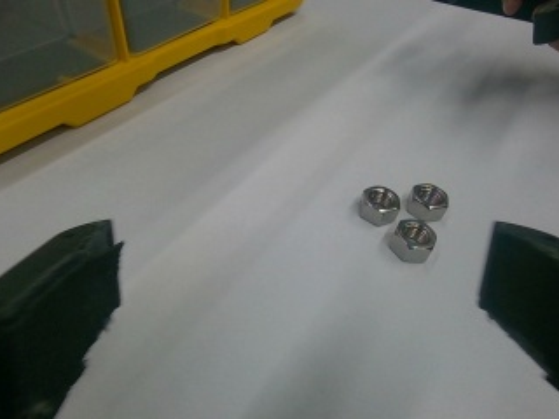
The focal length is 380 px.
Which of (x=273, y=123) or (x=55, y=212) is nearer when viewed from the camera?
(x=55, y=212)

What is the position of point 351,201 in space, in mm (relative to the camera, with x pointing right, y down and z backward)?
(45, -5, -237)

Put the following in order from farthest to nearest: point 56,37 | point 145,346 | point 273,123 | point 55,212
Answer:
point 273,123 > point 56,37 > point 55,212 > point 145,346

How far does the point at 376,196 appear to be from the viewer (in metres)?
0.23

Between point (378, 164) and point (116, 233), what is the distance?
0.569 feet

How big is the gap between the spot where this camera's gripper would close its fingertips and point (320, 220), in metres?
0.11

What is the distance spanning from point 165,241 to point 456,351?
15.2cm

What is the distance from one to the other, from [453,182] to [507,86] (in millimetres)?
174

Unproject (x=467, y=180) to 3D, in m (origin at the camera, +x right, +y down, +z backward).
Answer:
(0.127, -0.020, -0.261)

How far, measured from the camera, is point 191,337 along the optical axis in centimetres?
16.7

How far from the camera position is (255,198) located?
231 mm

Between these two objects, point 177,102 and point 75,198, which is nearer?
point 75,198

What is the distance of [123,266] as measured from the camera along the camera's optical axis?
189mm

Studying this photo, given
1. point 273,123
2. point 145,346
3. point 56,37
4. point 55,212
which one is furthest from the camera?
point 273,123

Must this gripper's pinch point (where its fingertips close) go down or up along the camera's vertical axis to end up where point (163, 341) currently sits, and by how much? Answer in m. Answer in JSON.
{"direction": "down", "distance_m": 0.050}

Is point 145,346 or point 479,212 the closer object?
point 145,346

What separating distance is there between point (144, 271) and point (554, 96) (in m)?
0.39

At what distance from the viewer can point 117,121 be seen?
0.27 meters

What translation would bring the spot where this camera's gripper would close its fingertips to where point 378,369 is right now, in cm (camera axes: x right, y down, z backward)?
(3.7, 6.2, -5.2)

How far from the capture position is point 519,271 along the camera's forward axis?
0.08 meters

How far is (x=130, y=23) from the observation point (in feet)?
0.90

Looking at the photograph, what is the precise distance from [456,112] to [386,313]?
0.701 ft

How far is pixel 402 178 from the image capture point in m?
0.26

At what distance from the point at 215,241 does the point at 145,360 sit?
0.07 meters

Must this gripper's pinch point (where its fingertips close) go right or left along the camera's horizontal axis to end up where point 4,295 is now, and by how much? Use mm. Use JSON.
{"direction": "left", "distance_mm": 49}

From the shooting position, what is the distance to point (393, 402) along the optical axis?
0.16 meters

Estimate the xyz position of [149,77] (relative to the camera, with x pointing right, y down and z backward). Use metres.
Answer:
(-0.104, -0.106, -0.300)
